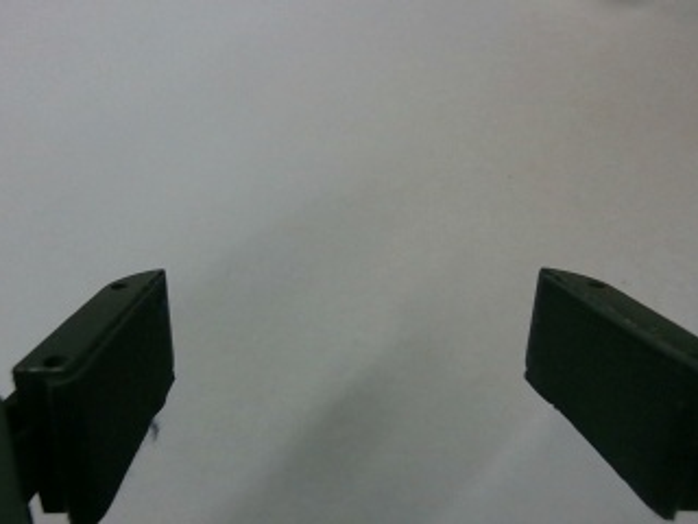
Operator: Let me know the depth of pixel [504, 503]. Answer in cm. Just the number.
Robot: 13.7
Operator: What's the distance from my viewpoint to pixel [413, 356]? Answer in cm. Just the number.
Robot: 16.1
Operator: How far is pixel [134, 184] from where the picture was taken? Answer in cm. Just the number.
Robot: 21.0
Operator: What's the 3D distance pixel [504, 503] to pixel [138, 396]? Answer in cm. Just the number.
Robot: 10.9
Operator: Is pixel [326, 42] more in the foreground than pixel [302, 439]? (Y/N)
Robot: N.
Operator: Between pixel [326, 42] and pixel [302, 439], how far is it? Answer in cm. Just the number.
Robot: 20.0
